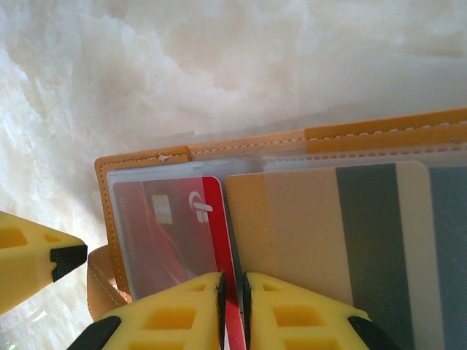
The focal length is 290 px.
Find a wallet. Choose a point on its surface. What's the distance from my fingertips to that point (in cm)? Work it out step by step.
Where the fingertips would meet: pixel (235, 286), depth ≈ 9.3 cm
Wallet: pixel (391, 149), depth ≈ 6.7 cm
Ahead = object depth - fingertip depth = 6.7 - 9.3 = -2.6 cm
Right of the fingertips ≈ 3.6 cm
Down from the fingertips ≈ -4.2 cm
Distance = √(ahead² + right² + down²) = √((-2.6)² + 3.6² + (-4.2)²) = 6.1 cm
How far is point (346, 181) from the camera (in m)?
0.07
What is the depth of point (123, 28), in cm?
11.2
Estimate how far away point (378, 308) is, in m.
0.07
